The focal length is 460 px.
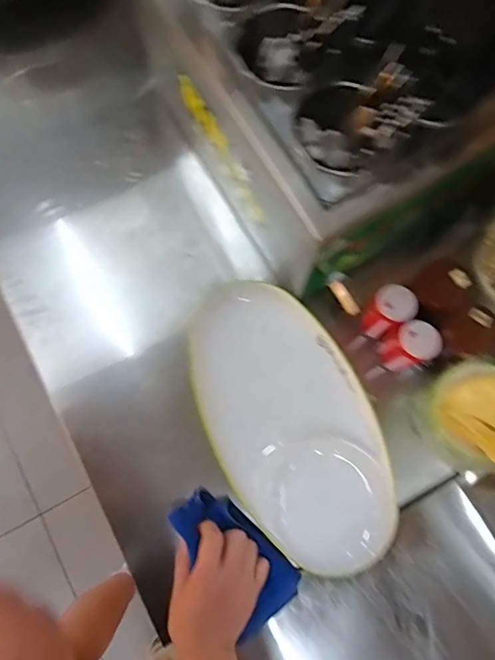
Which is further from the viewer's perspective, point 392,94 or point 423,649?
point 423,649

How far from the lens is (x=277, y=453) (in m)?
0.571

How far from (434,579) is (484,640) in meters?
0.081

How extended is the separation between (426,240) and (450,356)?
0.192m

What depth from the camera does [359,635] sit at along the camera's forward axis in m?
0.562

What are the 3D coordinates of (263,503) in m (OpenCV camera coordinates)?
(0.019, 0.209, 0.559)

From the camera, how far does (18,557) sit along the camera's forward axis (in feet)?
4.277

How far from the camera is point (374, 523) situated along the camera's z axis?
548 millimetres

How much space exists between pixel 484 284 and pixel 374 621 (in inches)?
16.56

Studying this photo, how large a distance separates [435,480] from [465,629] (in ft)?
0.584

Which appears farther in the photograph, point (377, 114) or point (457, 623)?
point (457, 623)

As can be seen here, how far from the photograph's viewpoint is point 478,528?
0.588 meters

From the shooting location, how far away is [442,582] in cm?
58.0

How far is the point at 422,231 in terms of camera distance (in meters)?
0.655

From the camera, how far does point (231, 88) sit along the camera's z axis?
0.489 m

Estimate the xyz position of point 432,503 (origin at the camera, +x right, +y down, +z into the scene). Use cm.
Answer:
(23.5, 22.1, 59.1)

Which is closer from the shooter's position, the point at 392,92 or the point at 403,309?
the point at 392,92

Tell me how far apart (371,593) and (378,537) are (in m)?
0.079

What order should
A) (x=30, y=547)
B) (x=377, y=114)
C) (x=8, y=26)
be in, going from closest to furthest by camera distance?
(x=377, y=114) → (x=8, y=26) → (x=30, y=547)

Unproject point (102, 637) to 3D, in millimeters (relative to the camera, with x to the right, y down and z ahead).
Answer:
(-260, 549, 831)

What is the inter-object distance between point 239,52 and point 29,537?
4.527ft

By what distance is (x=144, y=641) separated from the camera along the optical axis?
1.195 meters

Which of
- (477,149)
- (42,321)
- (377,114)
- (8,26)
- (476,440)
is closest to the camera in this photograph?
(377,114)
